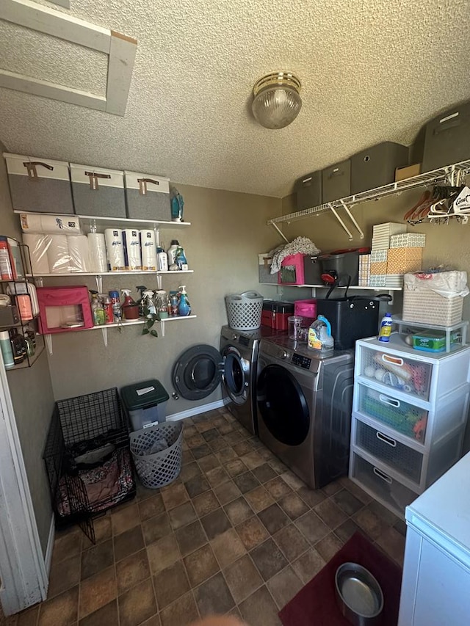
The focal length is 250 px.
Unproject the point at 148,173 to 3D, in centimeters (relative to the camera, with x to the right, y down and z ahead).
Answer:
(-69, -112, 199)

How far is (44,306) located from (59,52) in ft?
4.59

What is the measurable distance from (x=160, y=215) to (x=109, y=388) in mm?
1564

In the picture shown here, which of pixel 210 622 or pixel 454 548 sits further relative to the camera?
pixel 210 622

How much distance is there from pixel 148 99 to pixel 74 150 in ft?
2.48

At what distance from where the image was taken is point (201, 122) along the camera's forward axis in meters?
1.38

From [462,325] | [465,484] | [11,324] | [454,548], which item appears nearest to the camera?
[454,548]

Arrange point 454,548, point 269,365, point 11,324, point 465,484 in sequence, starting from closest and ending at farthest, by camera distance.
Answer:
point 454,548 < point 465,484 < point 11,324 < point 269,365

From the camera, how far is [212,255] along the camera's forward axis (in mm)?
2551

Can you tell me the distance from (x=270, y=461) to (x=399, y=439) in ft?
3.23

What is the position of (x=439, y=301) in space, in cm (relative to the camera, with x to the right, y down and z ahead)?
(116, -7, 141)

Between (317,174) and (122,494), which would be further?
(317,174)

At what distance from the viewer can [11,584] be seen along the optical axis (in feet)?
3.72

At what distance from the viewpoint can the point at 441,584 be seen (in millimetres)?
650

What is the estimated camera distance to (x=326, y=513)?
1.57 meters

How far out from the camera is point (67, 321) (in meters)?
1.90

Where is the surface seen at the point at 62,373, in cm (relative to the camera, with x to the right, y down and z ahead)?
(-141, 50, 204)

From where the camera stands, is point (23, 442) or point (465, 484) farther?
point (23, 442)

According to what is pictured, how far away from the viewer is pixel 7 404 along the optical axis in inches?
41.4

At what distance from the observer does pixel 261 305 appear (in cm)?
247

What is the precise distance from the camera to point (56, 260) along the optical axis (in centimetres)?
170

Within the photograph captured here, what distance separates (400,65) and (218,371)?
243 centimetres

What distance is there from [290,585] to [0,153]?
284 cm
